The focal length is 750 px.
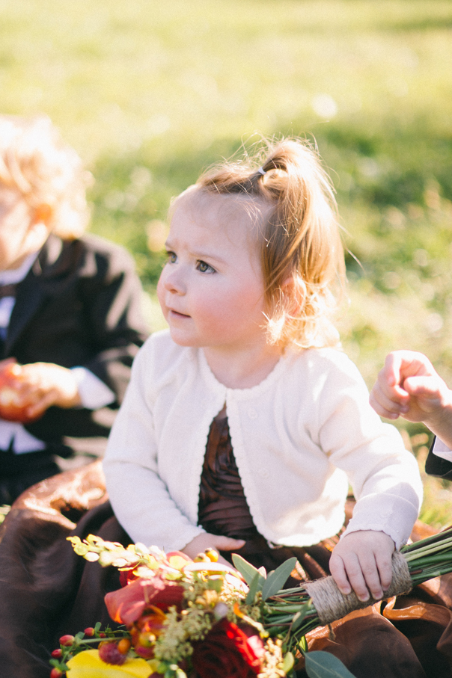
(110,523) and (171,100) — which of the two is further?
(171,100)

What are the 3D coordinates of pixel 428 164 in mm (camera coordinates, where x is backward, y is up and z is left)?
(-5718, 1309, -1523)

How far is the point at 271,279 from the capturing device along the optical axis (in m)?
1.88

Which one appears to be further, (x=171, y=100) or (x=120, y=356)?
(x=171, y=100)

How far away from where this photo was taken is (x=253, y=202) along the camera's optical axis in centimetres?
185

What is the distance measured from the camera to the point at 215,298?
6.03ft

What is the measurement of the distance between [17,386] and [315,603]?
4.61 ft

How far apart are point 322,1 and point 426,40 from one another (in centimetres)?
364

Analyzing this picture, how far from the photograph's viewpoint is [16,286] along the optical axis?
2.74 m

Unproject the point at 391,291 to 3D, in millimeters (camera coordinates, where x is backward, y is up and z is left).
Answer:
(-4211, 266, -922)

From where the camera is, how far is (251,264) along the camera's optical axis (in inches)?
72.9

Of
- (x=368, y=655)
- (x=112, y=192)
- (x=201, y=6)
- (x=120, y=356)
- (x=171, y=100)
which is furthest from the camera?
(x=201, y=6)

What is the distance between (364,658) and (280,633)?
0.21 m

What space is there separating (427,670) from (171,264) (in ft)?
3.78

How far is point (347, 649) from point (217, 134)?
16.7ft

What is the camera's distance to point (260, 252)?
185 cm

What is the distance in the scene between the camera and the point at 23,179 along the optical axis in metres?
2.65

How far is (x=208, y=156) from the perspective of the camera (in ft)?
18.7

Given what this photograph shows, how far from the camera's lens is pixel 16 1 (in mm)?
10778

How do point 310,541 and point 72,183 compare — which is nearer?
point 310,541

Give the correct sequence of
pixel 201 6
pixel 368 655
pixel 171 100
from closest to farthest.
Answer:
pixel 368 655, pixel 171 100, pixel 201 6

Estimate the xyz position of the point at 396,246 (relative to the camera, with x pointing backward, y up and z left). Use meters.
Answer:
(-4.58, 0.56, -1.03)

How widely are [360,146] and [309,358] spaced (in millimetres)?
4485
